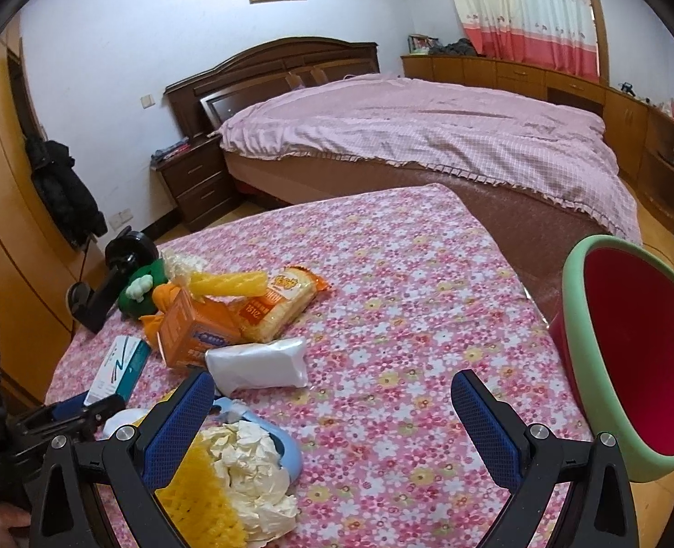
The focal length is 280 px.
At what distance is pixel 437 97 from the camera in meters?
1.305

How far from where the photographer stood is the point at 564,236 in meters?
0.468

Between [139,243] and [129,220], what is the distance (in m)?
1.741

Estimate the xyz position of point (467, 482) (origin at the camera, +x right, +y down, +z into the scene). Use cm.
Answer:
(7.3, 11.4, 11.2)

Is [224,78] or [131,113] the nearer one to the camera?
[131,113]

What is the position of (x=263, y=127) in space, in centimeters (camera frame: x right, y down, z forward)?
(-38.5, -77.8, 131.6)

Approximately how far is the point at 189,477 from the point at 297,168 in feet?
3.686

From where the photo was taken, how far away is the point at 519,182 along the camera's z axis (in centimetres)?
51.8

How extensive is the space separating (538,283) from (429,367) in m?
0.574

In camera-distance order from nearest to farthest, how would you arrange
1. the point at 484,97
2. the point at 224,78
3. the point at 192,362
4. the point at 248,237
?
the point at 192,362 → the point at 248,237 → the point at 484,97 → the point at 224,78

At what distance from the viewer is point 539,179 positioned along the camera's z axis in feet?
1.614

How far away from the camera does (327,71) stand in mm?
1991

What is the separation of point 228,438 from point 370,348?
0.373 ft

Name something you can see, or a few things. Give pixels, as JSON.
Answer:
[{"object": "red bin", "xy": [634, 356]}]

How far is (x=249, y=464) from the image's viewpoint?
109mm

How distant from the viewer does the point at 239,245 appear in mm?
335

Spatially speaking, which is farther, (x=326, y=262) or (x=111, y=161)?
(x=111, y=161)

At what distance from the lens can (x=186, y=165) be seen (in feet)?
4.663
